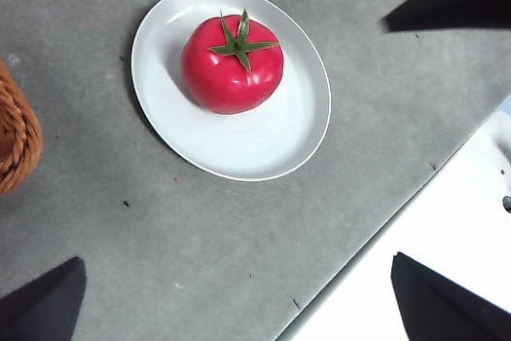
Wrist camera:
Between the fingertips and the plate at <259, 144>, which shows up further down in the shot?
In the shot, the fingertips appear further down.
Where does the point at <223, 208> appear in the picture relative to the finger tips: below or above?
In the picture, the point at <223, 208> is above the finger tips.
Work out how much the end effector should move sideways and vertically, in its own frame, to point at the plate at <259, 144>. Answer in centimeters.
Move 1.6 cm right and 5.3 cm down.
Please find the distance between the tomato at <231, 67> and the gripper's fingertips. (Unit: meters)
About 0.237 m from the tomato at <231, 67>.
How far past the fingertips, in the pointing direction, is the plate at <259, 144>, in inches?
Roughly 10.5 in ahead of the tips.
